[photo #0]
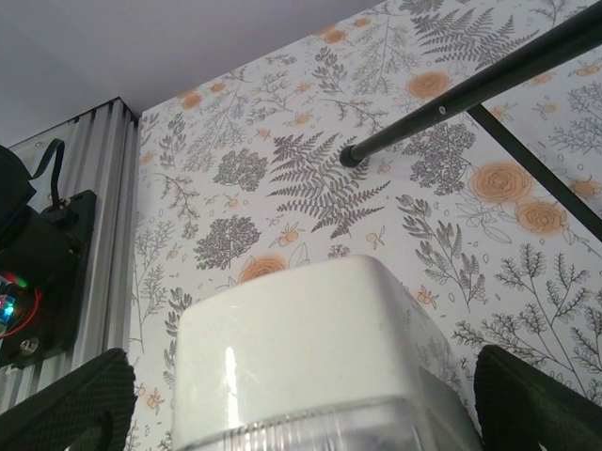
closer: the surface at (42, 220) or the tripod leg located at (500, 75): tripod leg located at (500, 75)
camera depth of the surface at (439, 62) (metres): 0.418
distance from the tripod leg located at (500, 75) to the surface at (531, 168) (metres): 0.061
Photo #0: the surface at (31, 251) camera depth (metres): 0.350
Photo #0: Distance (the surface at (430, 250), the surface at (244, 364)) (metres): 0.246
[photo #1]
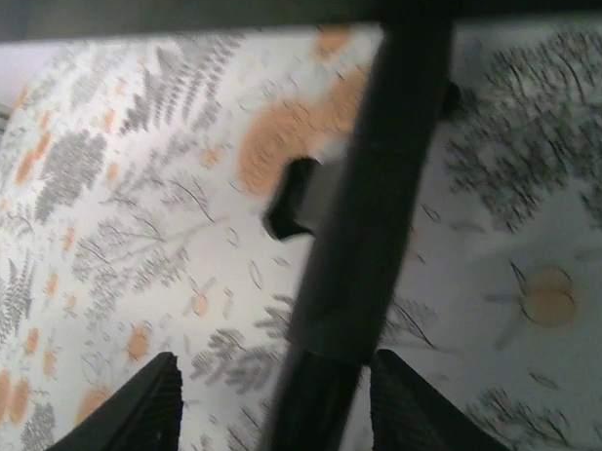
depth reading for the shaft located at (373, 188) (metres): 0.092
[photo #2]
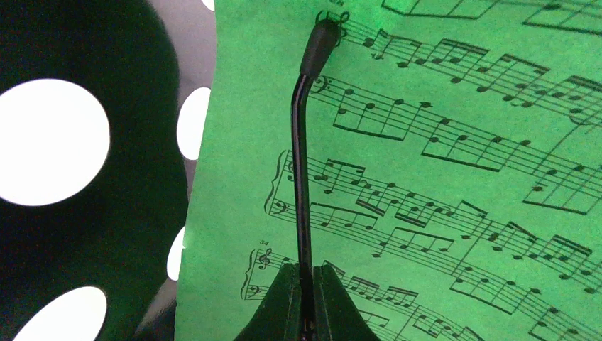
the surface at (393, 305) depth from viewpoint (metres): 0.144
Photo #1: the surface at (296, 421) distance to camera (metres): 0.088
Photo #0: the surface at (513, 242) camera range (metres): 0.272
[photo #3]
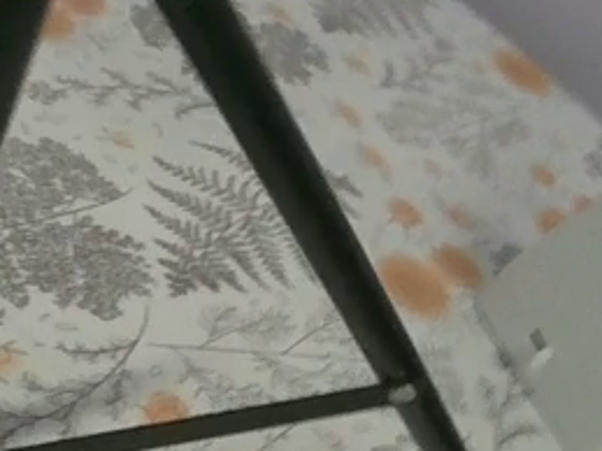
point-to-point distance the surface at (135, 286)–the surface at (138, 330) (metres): 0.024
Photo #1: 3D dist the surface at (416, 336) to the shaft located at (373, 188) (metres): 0.054
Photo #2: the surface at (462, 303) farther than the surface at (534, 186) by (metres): 0.025
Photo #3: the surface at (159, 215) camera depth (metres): 0.463
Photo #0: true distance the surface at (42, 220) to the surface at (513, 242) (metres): 0.391
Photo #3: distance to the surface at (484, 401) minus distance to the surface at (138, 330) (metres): 0.074
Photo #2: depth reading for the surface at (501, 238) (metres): 0.130
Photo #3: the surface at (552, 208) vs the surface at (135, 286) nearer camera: surface at (135, 286)
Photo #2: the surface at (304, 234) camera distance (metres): 0.090
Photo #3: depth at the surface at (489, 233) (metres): 0.584
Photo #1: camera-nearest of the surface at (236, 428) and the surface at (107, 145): surface at (236, 428)
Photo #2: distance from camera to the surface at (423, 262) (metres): 0.138
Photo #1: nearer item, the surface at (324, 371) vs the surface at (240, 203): surface at (324, 371)
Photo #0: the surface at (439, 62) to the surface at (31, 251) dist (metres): 0.430
